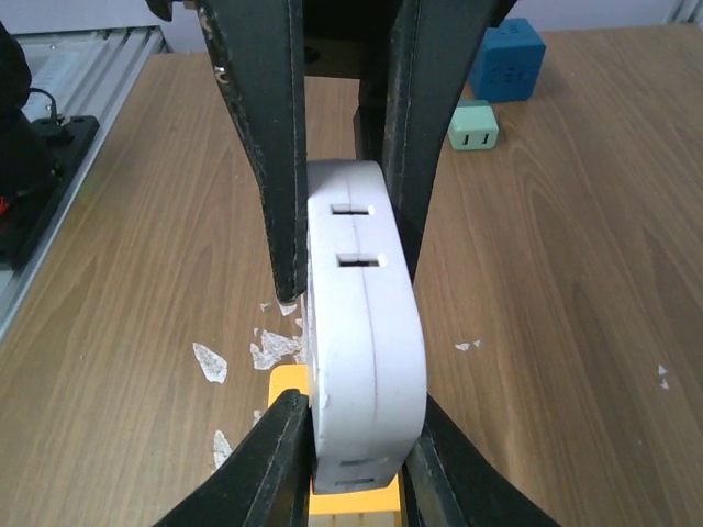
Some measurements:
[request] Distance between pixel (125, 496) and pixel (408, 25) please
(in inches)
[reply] 10.6 in
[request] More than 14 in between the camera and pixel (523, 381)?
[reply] nope
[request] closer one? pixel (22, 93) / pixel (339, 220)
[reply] pixel (339, 220)
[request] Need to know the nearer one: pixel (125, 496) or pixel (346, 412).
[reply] pixel (346, 412)
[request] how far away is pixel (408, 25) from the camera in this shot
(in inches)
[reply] 3.1 in
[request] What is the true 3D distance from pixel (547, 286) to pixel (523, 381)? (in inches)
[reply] 3.1 in
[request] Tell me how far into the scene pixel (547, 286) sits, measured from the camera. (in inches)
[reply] 12.2 in
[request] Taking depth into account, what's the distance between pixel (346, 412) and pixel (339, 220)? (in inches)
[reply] 1.3 in
